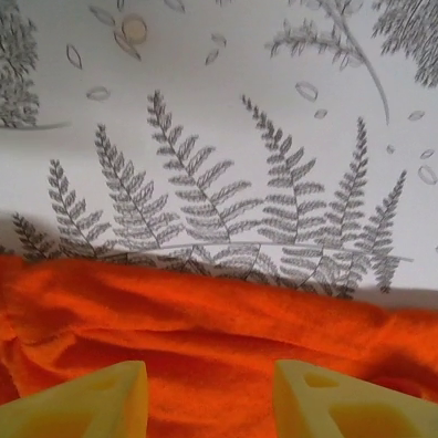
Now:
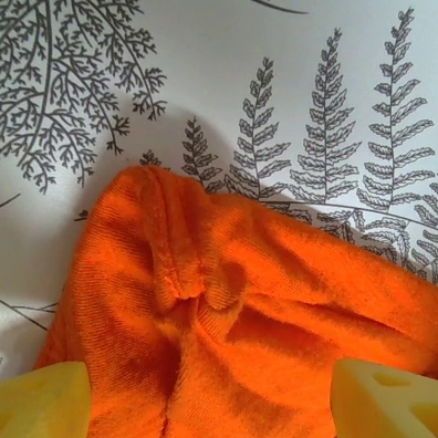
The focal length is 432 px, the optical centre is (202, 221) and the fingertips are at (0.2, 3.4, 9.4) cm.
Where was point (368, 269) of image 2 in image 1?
[220, 293]
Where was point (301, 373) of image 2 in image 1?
[177, 392]
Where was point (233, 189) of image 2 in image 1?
[71, 253]
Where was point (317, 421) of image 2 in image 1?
out of view
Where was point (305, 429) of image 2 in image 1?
out of view
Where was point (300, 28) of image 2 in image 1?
[68, 134]
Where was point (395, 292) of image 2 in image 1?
[263, 309]
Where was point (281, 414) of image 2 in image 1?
[176, 431]
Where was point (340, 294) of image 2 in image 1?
[203, 319]
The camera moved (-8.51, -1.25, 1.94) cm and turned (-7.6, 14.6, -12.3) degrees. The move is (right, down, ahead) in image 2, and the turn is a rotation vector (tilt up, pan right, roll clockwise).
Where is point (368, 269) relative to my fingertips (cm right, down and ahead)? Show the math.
Match in image 1: (220, 293)
Lens distortion: small
Corrected for the turn = (220, 293) rotated by (7.6, -14.6, 12.3) degrees = (100, 227)
Shift in x = 100 - 368 = -268 px
Pixels from centre = 100 - 202 = -102 px
Depth = (focal length × move right - pixels from centre × move ahead) / shift = (432 × (-8.51) - (-102) × 1.94) / (-268) = (-3676.32 - (-197.88)) / (-268) = -3478.44 / (-268) = 13.0 cm
Right of the camera = (x - centre x) × depth / focal length = (368 - 202) × 13.0 / 432 = 5.0 cm
Down from the camera = (y - centre y) × depth / focal length = (269 - 221) × 13.0 / 432 = 1.4 cm
Offset = (right, down, depth) - fingertips = (5.0, 1.4, 13.0) - (0.2, 3.4, 9.4) = (4.8, -2.0, 3.6) cm
If I closed now, would that point be between the fingertips? no
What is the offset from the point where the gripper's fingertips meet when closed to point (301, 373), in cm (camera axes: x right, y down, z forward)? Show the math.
Match in image 1: (177, 392)
Lens distortion: small
Corrected for the turn = (177, 392) rotated by (7.6, -14.6, 12.3) degrees = (35, 315)
Shift in x = 35 - 301 = -266 px
Pixels from centre = 35 - 202 = -167 px
Depth = (focal length × move right - pixels from centre × move ahead) / shift = (432 × (-8.51) - (-167) × 1.94) / (-266) = (-3676.32 - (-323.98)) / (-266) = -3352.34 / (-266) = 12.6 cm
Right of the camera = (x - centre x) × depth / focal length = (301 - 202) × 12.6 / 432 = 2.9 cm
Down from the camera = (y - centre y) × depth / focal length = (373 - 221) × 12.6 / 432 = 4.4 cm
Offset = (right, down, depth) - fingertips = (2.9, 4.4, 12.6) - (0.2, 3.4, 9.4) = (2.7, 1.0, 3.2) cm
If I closed now, would that point be between the fingertips? no
